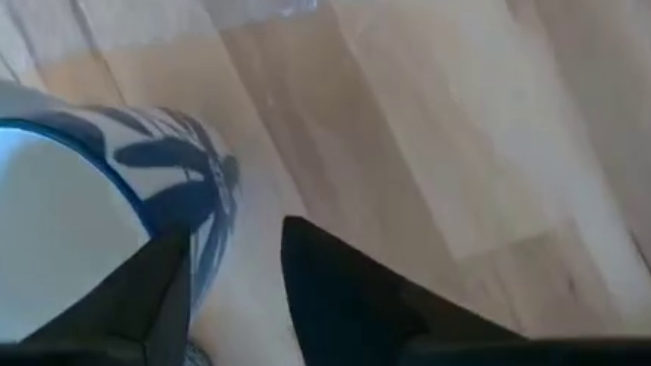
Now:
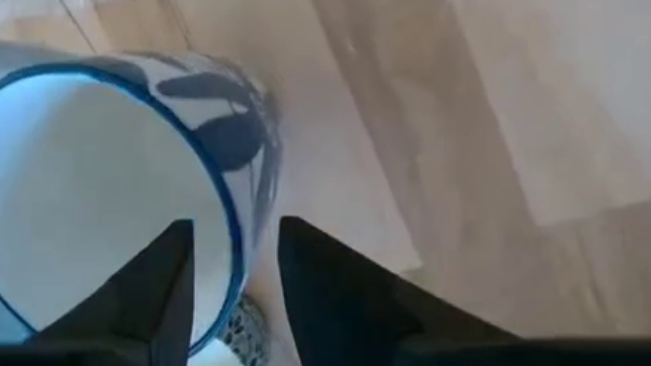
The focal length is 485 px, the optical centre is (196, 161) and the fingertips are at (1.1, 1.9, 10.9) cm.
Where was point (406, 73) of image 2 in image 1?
[321, 122]
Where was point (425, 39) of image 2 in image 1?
[335, 90]
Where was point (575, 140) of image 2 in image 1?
[477, 176]
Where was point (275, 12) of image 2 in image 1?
[199, 69]
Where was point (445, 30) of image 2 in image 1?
[350, 80]
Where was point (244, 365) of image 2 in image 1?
out of view
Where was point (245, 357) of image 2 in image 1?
out of view
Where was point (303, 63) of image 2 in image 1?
[229, 116]
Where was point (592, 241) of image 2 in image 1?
[505, 272]
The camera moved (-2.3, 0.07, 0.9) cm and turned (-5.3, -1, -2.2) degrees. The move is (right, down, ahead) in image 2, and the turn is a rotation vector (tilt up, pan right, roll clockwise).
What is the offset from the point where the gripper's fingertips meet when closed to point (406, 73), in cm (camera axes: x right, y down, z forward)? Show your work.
Same point in image 1: (321, 122)
Lens distortion: small
With the camera's turn undone = (321, 122) rotated by (5.3, 1, 2.2) degrees = (334, 81)
Disparity in x = 334 − 406 = -72 px
Pixels from centre = 334 − 196 = 138 px
Depth = (focal length × move right − pixels from centre × move ahead) / disparity = (485 × (-2.3) − 138 × 0.9) / (-72) = (-1115.5 − 124.2) / (-72) = -1239.7 / (-72) = 17.2 cm
Right of the camera = (x − centre x) × depth / focal length = (406 − 196) × 17.2 / 485 = 7.4 cm
Down from the camera = (y − centre y) × depth / focal length = (73 − 161) × 17.2 / 485 = -3.1 cm
Offset = (right, down, depth) − fingertips = (7.4, -3.1, 17.2) − (1.1, 1.9, 10.9) = (6.3, -5.0, 6.3) cm
Between the fingers? no
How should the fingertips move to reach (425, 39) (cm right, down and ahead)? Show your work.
Same point in image 1: (335, 90)
Lens distortion: small
With the camera's turn undone = (335, 90) rotated by (5.3, 1, 2.2) degrees = (350, 49)
Disparity in x = 350 − 425 = -75 px
Pixels from centre = 350 − 196 = 154 px
Depth = (focal length × move right − pixels from centre × move ahead) / disparity = (485 × (-2.3) − 154 × 0.9) / (-75) = (-1115.5 − 138.6) / (-75) = -1254.1 / (-75) = 16.7 cm
Right of the camera = (x − centre x) × depth / focal length = (425 − 196) × 16.7 / 485 = 7.9 cm
Down from the camera = (y − centre y) × depth / focal length = (39 − 161) × 16.7 / 485 = -4.2 cm
Offset = (right, down, depth) − fingertips = (7.9, -4.2, 16.7) − (1.1, 1.9, 10.9) = (6.8, -6.1, 5.8) cm
Between the fingers? no
